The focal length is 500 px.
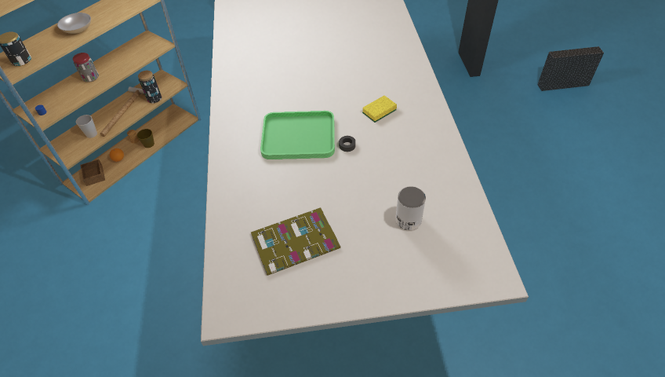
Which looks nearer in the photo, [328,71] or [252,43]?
[328,71]

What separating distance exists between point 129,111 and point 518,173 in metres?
1.952

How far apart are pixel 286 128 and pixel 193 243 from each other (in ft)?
2.885

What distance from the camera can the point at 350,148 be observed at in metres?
1.591

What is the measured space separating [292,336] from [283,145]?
79.7cm

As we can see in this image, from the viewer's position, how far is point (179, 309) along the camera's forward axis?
6.739ft

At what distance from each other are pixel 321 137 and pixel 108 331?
1192mm

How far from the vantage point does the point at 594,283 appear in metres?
2.068

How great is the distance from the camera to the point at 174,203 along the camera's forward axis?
2410 millimetres

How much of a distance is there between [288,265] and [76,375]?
1.141m

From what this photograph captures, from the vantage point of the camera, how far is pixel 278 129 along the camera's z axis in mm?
1671

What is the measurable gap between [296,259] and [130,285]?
1.127 metres

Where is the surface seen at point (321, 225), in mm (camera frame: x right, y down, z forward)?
(-32, 105, 1404)

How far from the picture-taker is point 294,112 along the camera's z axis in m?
1.696

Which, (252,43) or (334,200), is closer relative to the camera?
(334,200)

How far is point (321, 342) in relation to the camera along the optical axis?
76.51 inches

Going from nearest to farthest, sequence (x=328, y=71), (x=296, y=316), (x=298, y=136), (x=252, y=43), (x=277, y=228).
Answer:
(x=296, y=316), (x=277, y=228), (x=298, y=136), (x=328, y=71), (x=252, y=43)

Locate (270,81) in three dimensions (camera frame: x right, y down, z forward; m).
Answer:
(-0.230, -0.394, 1.841)

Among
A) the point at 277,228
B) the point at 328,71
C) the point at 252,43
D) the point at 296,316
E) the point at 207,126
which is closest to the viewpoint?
the point at 296,316

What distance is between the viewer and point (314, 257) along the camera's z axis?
4.420ft

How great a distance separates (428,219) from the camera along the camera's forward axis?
1419 millimetres

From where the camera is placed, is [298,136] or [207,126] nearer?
[298,136]

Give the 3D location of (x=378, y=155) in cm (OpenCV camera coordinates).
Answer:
(14.6, -10.6, 158.5)
